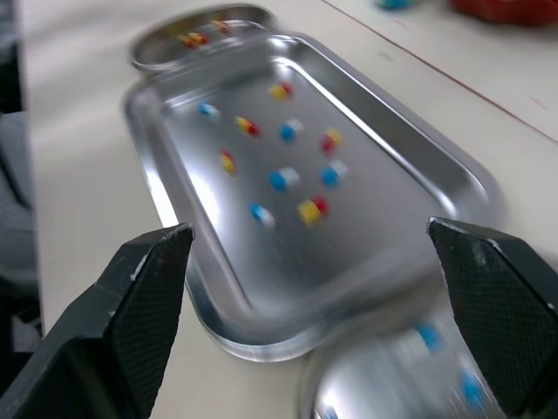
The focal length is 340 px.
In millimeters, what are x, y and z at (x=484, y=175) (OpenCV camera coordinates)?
(134, -22, 220)

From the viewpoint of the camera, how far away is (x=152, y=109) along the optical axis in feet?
1.12

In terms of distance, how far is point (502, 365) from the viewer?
0.07 metres

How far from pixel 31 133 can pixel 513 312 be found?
42.6 centimetres

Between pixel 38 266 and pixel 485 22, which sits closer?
pixel 38 266

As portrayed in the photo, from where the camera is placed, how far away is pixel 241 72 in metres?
0.37

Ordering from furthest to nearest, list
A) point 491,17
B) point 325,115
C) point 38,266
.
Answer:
point 491,17 > point 325,115 > point 38,266

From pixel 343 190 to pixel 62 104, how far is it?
1.081ft

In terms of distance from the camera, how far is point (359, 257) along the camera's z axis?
223 mm

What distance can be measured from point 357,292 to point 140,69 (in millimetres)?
345

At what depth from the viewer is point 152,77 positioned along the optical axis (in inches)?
13.67

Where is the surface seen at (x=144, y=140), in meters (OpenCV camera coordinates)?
(-0.117, -0.060, 0.292)

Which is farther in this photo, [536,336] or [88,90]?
[88,90]

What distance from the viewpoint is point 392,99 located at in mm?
280

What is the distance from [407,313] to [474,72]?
0.27 m

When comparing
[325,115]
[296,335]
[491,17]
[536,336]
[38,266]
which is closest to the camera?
[536,336]

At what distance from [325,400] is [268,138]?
21.2 centimetres

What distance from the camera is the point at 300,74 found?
0.36 m

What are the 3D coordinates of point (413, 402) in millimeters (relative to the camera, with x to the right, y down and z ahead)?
(67, 97, 168)

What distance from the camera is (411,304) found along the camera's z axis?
0.18 metres

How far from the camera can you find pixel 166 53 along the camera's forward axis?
1.377 feet

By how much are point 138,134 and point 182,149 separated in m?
0.04
